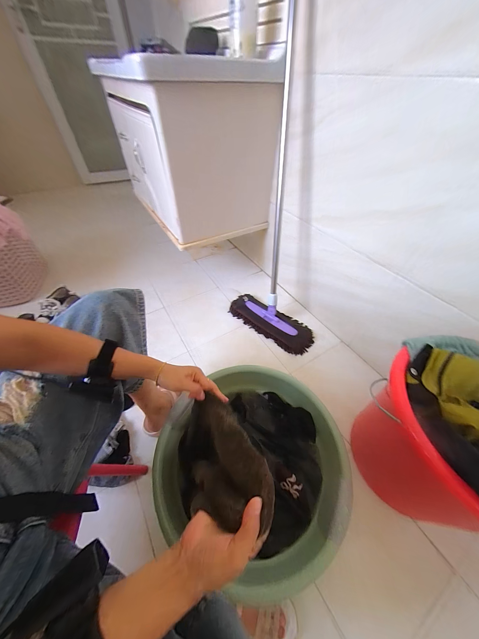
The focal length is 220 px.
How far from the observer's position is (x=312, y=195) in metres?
0.861

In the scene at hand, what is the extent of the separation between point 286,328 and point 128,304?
67.5 cm

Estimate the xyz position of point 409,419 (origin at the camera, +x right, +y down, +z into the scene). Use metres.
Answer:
(0.345, 0.202, 0.442)

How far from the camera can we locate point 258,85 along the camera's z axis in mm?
736

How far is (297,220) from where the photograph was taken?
37.06 inches

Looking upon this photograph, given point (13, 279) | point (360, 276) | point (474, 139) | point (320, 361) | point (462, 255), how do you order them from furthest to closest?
point (13, 279), point (320, 361), point (360, 276), point (462, 255), point (474, 139)

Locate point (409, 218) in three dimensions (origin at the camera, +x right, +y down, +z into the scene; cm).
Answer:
(49.2, -29.2, 63.0)

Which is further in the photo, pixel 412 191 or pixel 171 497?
pixel 412 191

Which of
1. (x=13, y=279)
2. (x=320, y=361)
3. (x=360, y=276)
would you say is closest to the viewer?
(x=360, y=276)

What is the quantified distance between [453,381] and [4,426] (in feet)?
2.663

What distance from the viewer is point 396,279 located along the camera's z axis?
69.2 cm

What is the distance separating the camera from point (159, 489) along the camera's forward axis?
0.475 m

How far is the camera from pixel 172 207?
3.196ft

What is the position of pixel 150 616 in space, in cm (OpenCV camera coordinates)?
(-8.4, 27.9, 20.5)

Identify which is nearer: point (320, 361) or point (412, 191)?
point (412, 191)

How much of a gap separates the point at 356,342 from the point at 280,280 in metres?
0.479

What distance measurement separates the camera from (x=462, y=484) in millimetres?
360

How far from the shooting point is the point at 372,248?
2.400ft

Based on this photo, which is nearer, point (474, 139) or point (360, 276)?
point (474, 139)

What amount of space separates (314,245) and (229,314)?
48.4cm

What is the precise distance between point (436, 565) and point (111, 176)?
321.9cm

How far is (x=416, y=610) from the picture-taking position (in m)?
0.495

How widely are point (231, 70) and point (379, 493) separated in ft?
4.239
